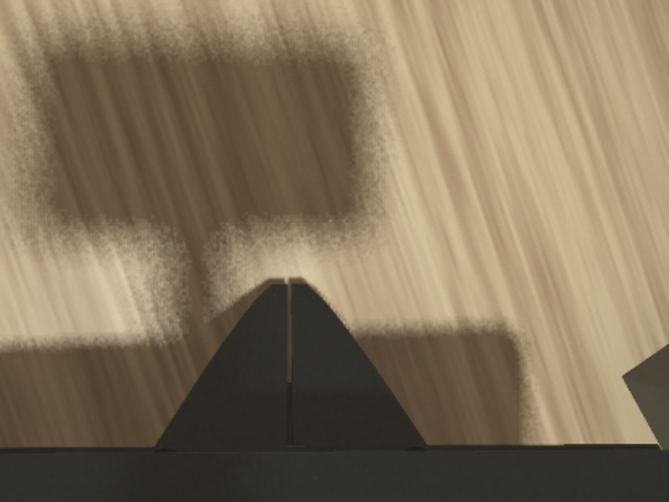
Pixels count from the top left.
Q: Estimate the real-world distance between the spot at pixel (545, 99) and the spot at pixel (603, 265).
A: Roughly 47 millimeters.
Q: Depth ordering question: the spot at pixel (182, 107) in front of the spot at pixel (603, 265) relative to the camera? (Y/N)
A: Y
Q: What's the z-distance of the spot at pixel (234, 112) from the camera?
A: The spot at pixel (234, 112) sits about 150 millimeters away.
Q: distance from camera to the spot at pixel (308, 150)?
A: Somewhere near 154 millimeters.
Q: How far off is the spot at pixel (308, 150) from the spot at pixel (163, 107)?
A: About 37 millimeters.
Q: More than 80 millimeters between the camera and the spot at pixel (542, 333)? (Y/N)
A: Y
